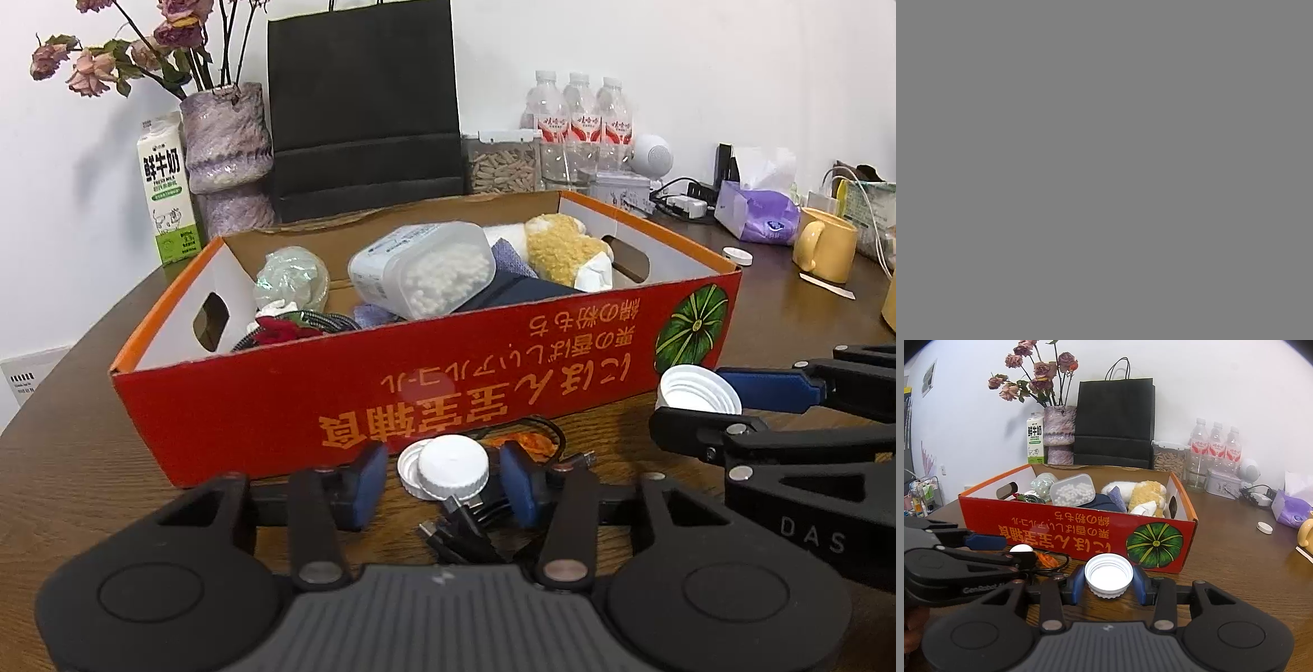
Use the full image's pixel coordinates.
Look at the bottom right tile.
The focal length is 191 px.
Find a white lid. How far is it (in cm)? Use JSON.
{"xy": [1108, 575], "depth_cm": 14.6}
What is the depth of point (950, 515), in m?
0.326
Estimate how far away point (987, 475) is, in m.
0.960
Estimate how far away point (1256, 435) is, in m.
0.473
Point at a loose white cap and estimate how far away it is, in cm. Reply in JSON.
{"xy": [1264, 527], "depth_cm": 30.8}
